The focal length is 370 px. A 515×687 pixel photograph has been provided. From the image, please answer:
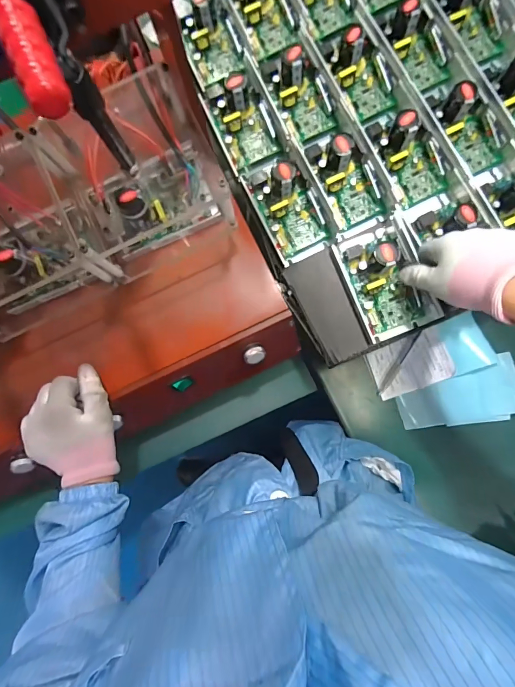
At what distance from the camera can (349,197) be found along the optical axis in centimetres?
45.8

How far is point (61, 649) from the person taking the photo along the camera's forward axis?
1.010ft

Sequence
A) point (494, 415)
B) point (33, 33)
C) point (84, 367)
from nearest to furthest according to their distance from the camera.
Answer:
point (33, 33) → point (84, 367) → point (494, 415)

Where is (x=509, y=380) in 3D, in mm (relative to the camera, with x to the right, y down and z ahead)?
(382, 56, 554)

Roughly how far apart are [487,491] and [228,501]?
0.406 metres

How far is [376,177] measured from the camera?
43.6cm

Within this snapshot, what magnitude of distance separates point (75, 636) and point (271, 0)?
2.453 ft

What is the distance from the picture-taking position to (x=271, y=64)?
487 millimetres

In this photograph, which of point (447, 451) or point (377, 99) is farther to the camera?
point (447, 451)

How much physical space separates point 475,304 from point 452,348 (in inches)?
10.48

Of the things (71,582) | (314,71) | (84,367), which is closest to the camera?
(71,582)

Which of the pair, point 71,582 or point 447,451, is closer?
point 71,582

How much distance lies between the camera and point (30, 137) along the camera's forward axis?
1.136ft

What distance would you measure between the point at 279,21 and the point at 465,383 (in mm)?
574

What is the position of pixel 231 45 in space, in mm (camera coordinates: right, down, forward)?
(-35, -394, 483)

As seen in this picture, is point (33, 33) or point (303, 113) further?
point (303, 113)

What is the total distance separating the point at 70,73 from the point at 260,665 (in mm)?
354

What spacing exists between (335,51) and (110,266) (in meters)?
0.398

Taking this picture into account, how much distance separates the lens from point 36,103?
0.524 ft

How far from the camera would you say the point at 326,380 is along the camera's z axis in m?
0.580

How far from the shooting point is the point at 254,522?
0.828 ft

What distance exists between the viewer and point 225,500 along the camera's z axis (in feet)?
1.406

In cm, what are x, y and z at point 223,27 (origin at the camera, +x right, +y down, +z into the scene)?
(-4.5, -41.6, 48.2)
